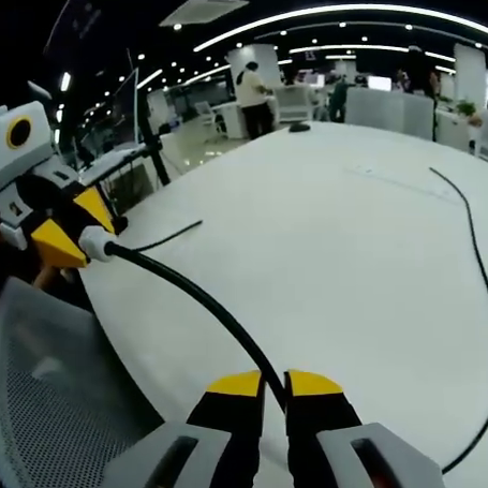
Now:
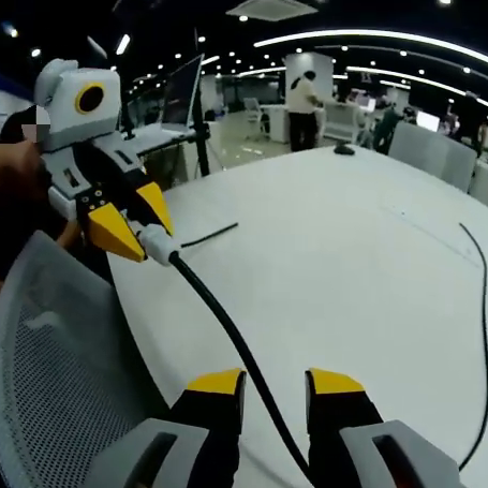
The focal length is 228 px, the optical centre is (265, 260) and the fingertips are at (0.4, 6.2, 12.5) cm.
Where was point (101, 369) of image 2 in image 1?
[94, 398]
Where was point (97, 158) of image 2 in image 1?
[37, 184]
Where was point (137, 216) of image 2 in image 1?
[77, 223]
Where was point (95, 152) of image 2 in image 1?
[35, 180]
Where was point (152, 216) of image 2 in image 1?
[90, 219]
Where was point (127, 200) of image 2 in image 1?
[67, 213]
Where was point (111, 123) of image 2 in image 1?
[45, 150]
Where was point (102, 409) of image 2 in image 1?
[100, 437]
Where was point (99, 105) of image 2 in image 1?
[29, 136]
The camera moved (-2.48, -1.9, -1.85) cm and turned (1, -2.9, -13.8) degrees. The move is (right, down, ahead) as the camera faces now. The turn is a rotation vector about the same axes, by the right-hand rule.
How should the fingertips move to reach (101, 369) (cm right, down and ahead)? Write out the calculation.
In image 1: (94, 398)
Lens distortion: too large to triangulate
Depth ≈ 19.2 cm
Right of the camera ≈ -19.2 cm
Down from the camera ≈ 12.7 cm
From the fingertips = (right, down, depth) - fingertips = (-19.2, 12.7, 19.2) - (0.4, 6.2, 12.5) = (-19.6, 6.5, 6.7) cm
If I closed now, would that point be between the fingertips? no
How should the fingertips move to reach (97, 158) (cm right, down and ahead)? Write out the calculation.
In image 1: (37, 184)
Lens distortion: too large to triangulate
Depth ≈ 14.4 cm
Right of the camera ≈ -14.8 cm
Down from the camera ≈ -9.1 cm
From the fingertips = (right, down, depth) - fingertips = (-14.8, -9.1, 14.4) - (0.4, 6.2, 12.5) = (-15.2, -15.3, 1.9) cm
If I closed now, would that point be between the fingertips? no
